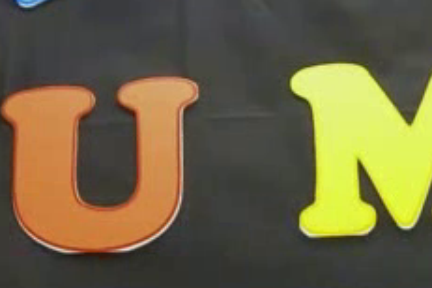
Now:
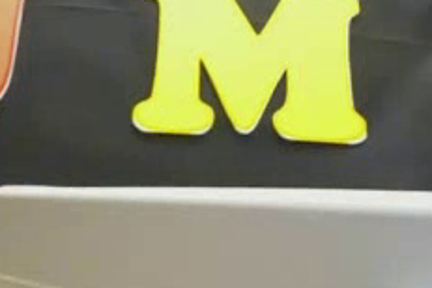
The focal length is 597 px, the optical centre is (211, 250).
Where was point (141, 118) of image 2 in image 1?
[307, 224]
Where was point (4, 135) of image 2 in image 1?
[184, 249]
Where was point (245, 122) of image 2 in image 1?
[407, 217]
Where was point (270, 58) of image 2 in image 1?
[424, 148]
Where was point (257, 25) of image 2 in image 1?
[407, 114]
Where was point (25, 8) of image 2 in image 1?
[184, 124]
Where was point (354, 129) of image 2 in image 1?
out of view
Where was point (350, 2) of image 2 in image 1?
out of view
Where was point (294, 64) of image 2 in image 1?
out of view
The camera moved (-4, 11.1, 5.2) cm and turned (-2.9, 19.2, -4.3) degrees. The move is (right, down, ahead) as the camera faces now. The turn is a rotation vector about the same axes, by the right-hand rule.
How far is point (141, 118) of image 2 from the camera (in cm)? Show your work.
Match in image 1: (307, 224)
Lens distortion: too large to triangulate
Depth ≈ 78.8 cm
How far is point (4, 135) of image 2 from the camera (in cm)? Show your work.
Match in image 1: (184, 249)
Lens distortion: too large to triangulate
Depth ≈ 73.9 cm
